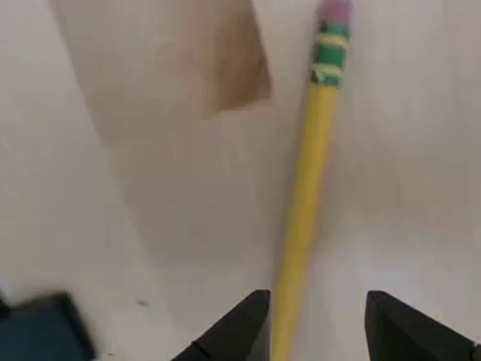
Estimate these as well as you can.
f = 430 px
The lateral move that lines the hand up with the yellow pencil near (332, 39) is 0.4 cm to the right.
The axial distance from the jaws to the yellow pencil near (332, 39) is 2.0 cm.
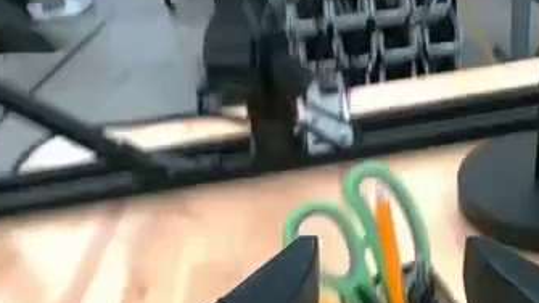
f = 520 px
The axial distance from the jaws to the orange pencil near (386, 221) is 13.1 cm.
